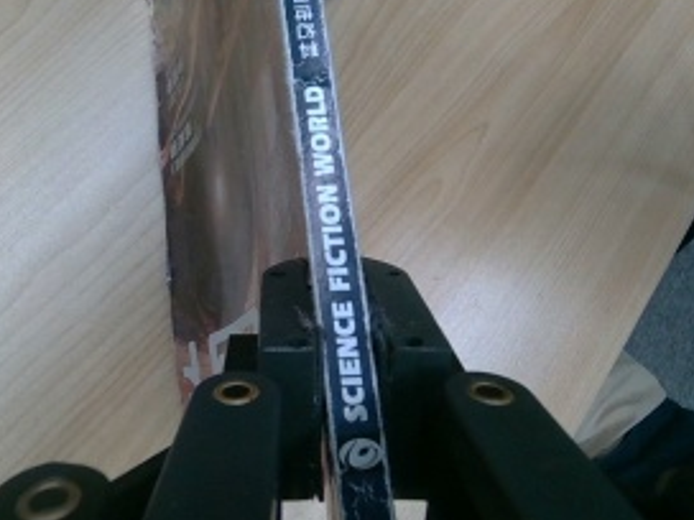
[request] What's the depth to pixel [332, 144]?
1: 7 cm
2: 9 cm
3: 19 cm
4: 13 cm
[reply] 2
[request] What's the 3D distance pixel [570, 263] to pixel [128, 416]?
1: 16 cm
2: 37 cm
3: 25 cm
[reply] 3
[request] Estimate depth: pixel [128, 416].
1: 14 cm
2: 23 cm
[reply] 2
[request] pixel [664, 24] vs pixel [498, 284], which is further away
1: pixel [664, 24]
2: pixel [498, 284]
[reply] 1
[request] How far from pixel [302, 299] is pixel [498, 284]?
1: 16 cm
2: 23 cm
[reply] 2
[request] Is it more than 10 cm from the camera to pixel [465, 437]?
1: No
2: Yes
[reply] 1
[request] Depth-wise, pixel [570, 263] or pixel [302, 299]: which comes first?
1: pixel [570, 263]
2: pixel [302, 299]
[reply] 2
